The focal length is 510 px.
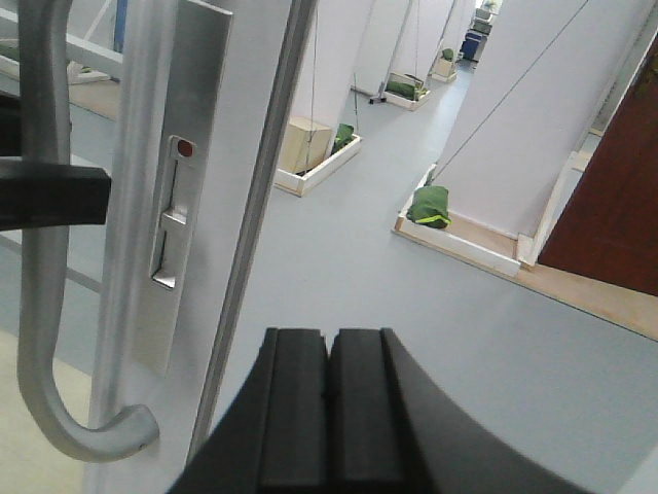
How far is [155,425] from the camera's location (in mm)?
341

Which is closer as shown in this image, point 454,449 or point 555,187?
point 454,449

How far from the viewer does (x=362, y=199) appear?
110.16 inches

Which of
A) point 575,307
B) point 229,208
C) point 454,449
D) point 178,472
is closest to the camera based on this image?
point 454,449

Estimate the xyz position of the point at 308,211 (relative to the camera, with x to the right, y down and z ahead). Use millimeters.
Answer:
(-93, -94, 2468)

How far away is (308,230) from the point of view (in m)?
2.30

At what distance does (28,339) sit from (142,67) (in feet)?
0.57

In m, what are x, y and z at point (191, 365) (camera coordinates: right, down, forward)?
(-0.093, 0.092, 0.345)

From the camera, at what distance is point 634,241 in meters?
2.53

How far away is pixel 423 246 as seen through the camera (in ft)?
8.13

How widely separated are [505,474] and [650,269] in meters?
2.98

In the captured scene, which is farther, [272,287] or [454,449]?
[272,287]

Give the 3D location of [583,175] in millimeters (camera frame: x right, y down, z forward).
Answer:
(1222, -265, 2435)

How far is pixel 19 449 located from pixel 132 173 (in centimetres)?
106.1

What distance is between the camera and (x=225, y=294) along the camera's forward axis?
0.32m

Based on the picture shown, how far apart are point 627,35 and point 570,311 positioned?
129.6 centimetres

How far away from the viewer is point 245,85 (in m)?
0.25

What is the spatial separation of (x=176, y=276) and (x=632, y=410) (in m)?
1.98

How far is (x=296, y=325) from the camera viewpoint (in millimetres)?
1742

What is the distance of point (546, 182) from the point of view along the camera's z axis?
2687mm

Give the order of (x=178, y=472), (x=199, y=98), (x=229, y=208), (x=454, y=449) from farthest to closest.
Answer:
(x=178, y=472)
(x=229, y=208)
(x=199, y=98)
(x=454, y=449)

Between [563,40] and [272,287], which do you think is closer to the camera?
[272,287]

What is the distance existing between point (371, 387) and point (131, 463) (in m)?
0.35
